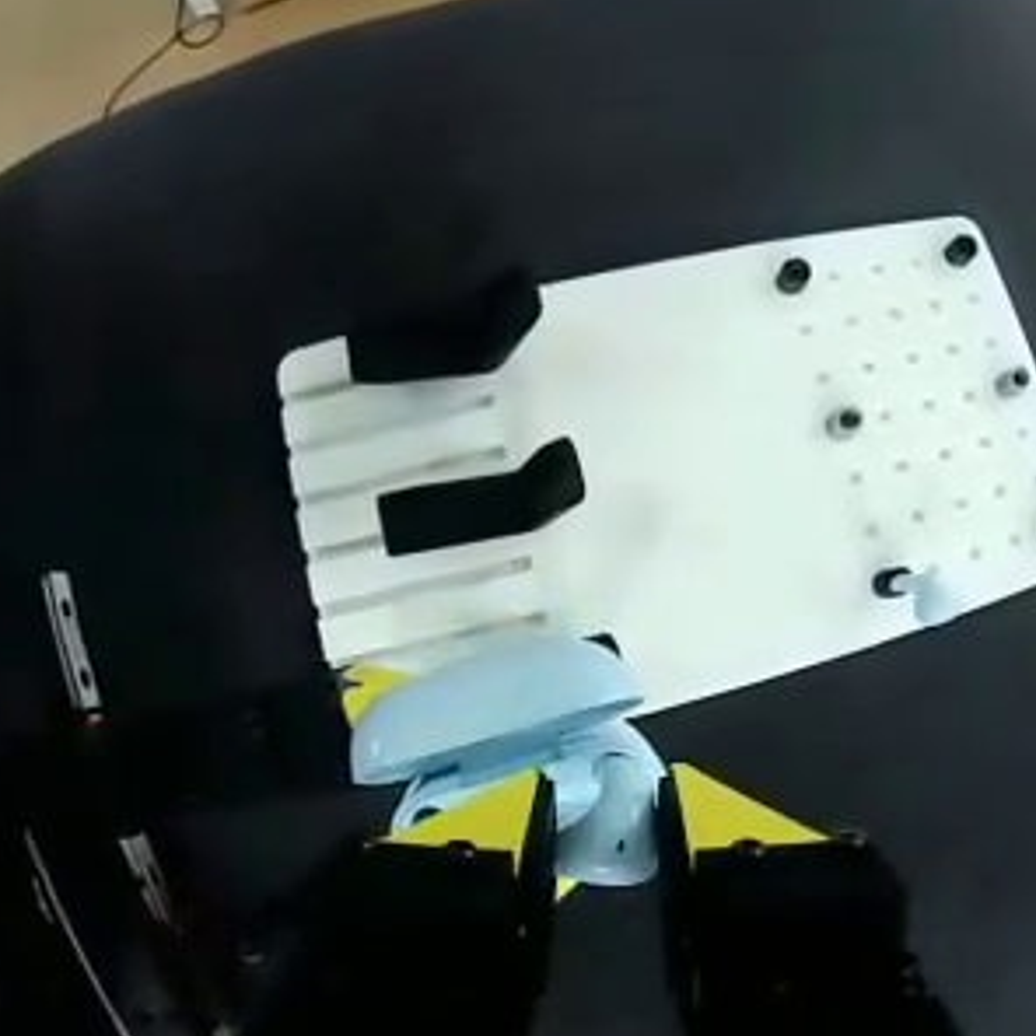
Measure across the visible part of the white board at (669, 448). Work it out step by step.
Physical span: about 15.5 cm
Edge pixels: (624, 273), (732, 686)
Apparent span = sqrt((732 - 624)^2 + (686 - 273)^2) = 427 px
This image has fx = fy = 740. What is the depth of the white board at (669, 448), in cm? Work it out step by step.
Distance = focal length * physical span / apparent span = 740 * 15.5 / 427 = 26.9 cm
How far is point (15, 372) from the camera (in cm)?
25.5
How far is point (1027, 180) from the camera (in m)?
0.30
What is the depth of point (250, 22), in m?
1.16
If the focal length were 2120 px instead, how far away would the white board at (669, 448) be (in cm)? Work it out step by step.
Distance = focal length * physical span / apparent span = 2120 * 15.5 / 427 = 77.0 cm
